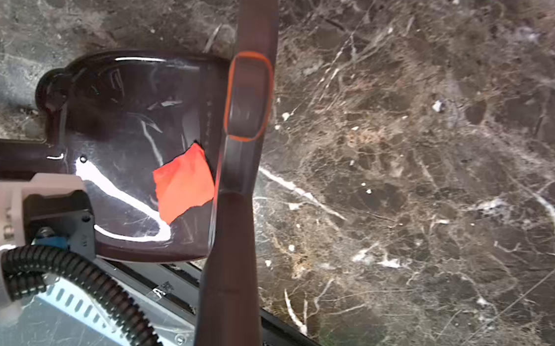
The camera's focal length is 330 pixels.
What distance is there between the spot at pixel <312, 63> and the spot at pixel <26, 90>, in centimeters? about 23.4 centimeters
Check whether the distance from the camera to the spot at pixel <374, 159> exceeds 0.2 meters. yes
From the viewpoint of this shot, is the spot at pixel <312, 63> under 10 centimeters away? no
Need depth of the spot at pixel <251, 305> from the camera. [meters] about 0.100 meters
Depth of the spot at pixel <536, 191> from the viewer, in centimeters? about 31.5 centimeters
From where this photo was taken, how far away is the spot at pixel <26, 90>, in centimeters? about 24.7 centimeters
